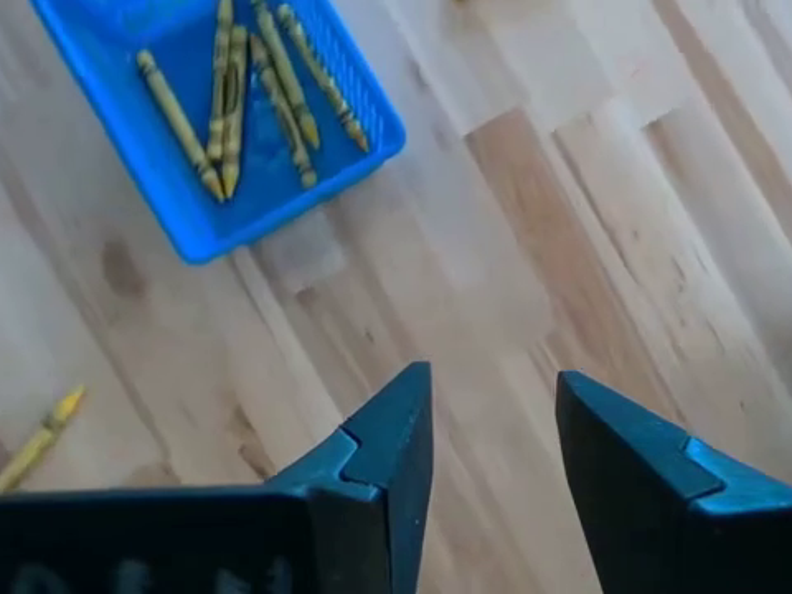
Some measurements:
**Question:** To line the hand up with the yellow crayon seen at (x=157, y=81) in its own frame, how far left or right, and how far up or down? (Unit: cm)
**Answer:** Move 17.1 cm to the left and 6.4 cm up.

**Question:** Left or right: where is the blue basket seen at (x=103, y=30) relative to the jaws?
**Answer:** It's left for the blue basket seen at (x=103, y=30).

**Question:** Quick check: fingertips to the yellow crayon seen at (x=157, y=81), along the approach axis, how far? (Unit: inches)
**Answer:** Still 8.3 in.

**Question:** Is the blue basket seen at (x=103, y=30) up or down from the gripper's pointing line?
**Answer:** In the gripper frame, pointing straight at the blue basket seen at (x=103, y=30) requires the gripper to move up.

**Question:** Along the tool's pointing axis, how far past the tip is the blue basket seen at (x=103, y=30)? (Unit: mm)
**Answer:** About 203 mm, forward only.

